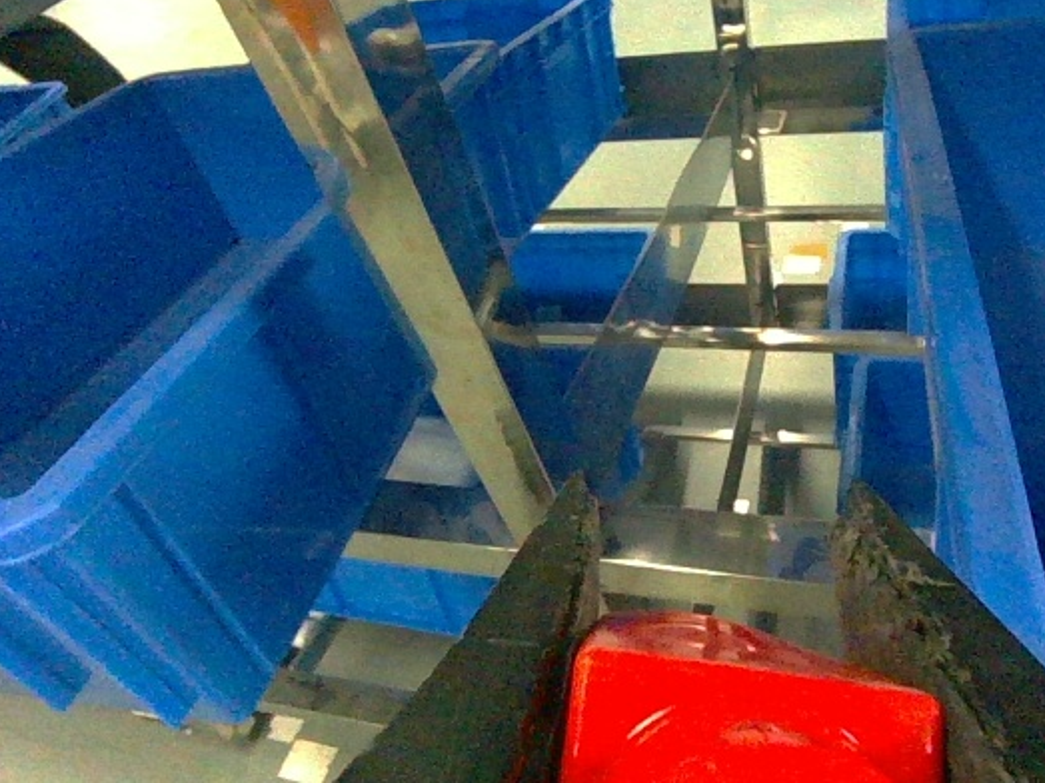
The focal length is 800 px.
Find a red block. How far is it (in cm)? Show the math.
Location: (748, 708)
Edges: (568, 697), (930, 697)
Span in pixels = 930 − 568 = 362 px
Real span ≈ 3.2 cm
Distance from the camera = focal length × real span ÷ span in pixels = 800 × 3.2 ÷ 362 = 7.1 cm
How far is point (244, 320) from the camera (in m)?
0.361
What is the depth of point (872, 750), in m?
0.070
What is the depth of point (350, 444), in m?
0.458
